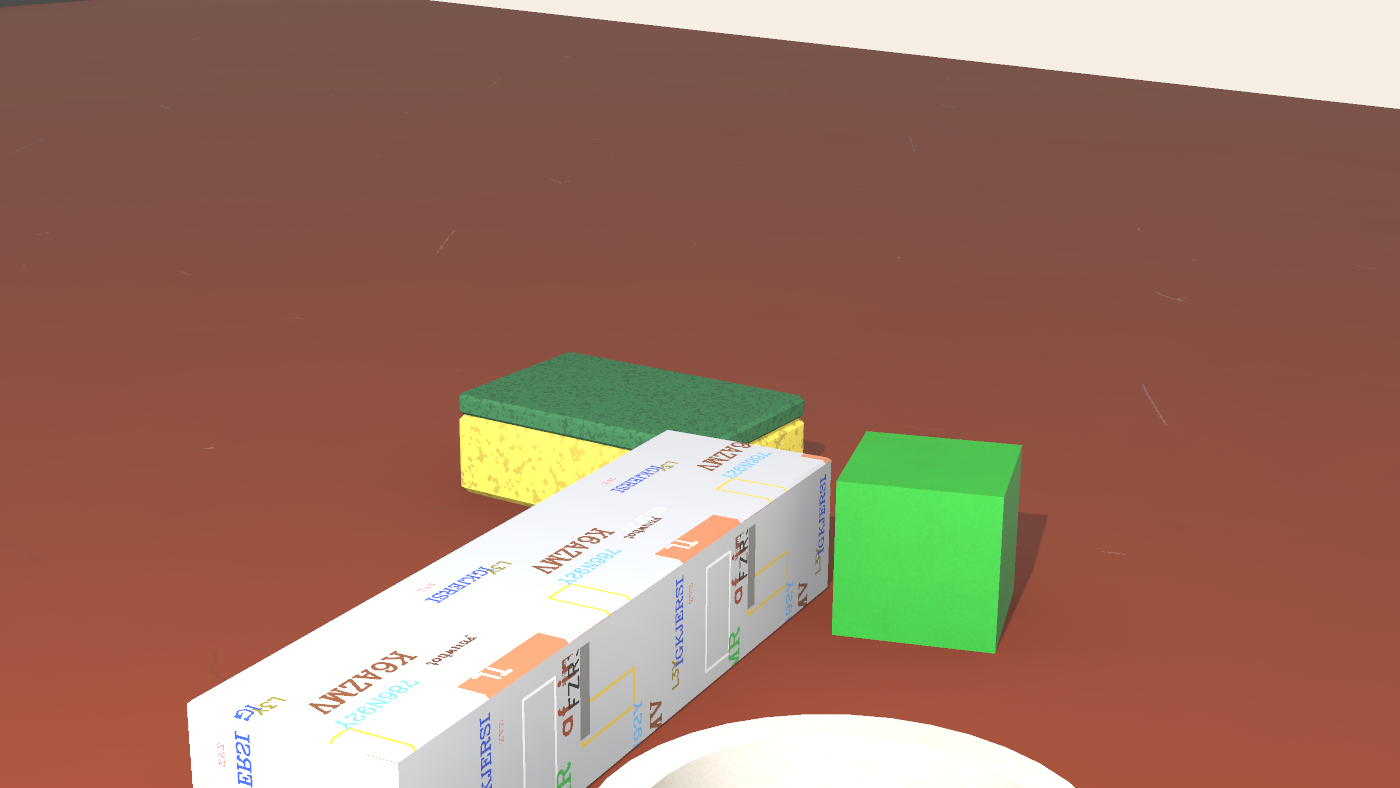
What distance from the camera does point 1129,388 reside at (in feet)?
2.234

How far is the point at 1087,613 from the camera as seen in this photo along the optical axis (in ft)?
1.618

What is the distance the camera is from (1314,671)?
0.461 metres

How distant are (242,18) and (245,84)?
1.384 feet

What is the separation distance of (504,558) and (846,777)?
9.5 centimetres

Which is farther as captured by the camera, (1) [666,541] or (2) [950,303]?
(2) [950,303]

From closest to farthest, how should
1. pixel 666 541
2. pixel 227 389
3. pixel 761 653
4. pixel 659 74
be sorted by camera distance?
pixel 666 541 < pixel 761 653 < pixel 227 389 < pixel 659 74

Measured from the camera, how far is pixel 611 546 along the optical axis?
1.429ft

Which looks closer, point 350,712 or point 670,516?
point 350,712

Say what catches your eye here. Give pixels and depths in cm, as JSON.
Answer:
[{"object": "cube", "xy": [926, 541], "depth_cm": 46.6}]

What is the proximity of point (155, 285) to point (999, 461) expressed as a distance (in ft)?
1.472

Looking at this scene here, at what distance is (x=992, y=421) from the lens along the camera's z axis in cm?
64.4

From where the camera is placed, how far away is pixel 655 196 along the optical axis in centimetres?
99.8

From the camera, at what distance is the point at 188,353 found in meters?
0.713

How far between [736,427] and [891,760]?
0.175 m

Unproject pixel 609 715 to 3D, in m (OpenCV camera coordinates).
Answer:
(-0.019, 0.067, 0.408)

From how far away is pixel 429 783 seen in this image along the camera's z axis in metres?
0.349

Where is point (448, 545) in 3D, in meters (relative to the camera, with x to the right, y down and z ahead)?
(-0.069, 0.041, 0.534)
